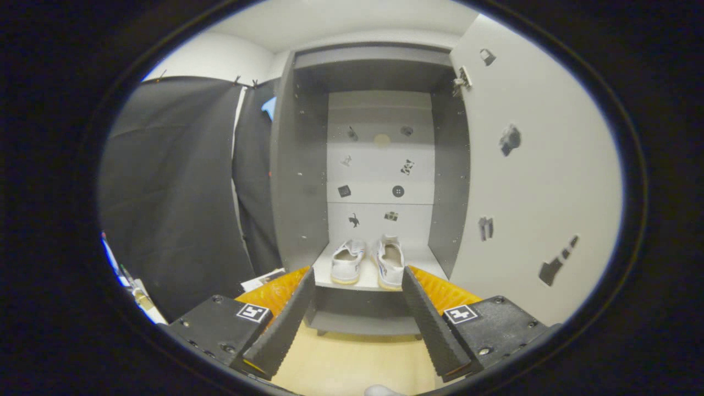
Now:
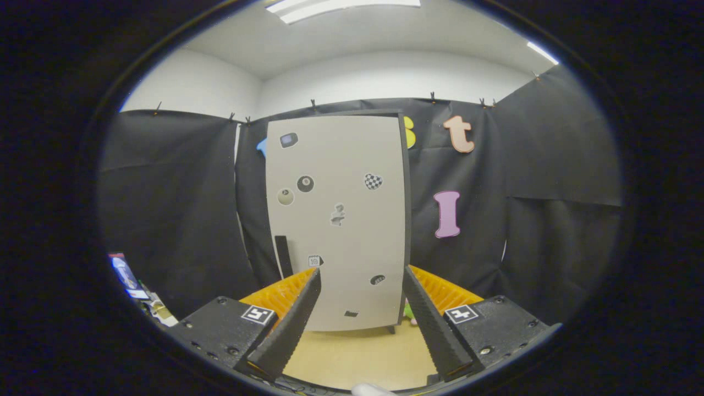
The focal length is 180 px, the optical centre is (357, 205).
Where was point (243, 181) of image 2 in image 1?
[243, 145]
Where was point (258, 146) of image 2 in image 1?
[263, 107]
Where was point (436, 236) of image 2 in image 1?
hidden
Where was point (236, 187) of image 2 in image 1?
[234, 153]
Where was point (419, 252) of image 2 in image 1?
hidden
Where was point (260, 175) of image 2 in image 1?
[264, 137]
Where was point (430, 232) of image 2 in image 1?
hidden
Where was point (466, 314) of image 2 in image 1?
on the gripper
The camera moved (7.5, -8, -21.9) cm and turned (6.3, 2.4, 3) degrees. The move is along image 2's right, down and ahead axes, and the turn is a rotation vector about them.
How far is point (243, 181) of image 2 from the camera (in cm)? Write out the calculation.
Same point in image 1: (243, 145)
Lens distortion: too large to triangulate
Depth by eye ≈ 110.4 cm
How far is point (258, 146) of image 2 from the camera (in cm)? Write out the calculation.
Same point in image 1: (263, 107)
Lens distortion: too large to triangulate
Depth by eye ≈ 114.4 cm
